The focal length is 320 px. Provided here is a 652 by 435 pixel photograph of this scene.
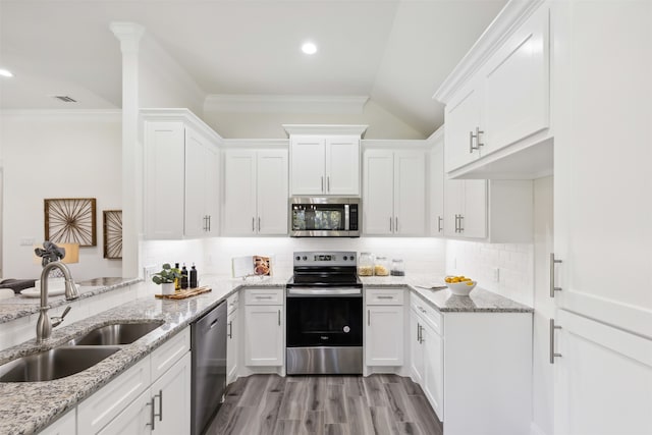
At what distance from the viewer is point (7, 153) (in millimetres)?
4328

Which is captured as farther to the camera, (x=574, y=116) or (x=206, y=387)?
(x=206, y=387)

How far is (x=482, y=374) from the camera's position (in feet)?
7.16

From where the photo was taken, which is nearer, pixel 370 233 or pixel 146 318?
pixel 146 318

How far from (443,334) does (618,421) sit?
132cm

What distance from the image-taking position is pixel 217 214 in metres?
3.44

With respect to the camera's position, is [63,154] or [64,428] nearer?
[64,428]

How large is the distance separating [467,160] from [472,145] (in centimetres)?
11

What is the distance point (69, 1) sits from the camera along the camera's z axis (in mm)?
2238

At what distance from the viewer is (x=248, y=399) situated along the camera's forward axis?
277cm

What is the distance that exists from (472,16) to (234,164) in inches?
101

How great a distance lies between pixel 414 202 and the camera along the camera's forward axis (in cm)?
352

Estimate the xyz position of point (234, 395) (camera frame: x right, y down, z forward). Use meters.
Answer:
(-0.80, 1.57, 2.83)

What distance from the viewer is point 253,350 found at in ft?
10.3

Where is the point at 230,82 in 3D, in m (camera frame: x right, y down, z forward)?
(-1.03, -1.47, 3.49)

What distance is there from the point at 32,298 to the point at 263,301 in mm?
1727

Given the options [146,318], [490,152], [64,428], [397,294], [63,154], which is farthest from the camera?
[63,154]

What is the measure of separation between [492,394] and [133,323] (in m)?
2.35

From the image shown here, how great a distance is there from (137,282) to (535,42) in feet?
9.27

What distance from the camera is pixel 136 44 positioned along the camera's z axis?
8.20 feet

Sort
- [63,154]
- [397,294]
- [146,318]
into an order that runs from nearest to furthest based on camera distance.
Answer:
[146,318], [397,294], [63,154]

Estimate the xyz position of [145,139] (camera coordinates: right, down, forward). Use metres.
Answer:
(-1.43, -0.62, 2.56)

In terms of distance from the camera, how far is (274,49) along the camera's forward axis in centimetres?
283
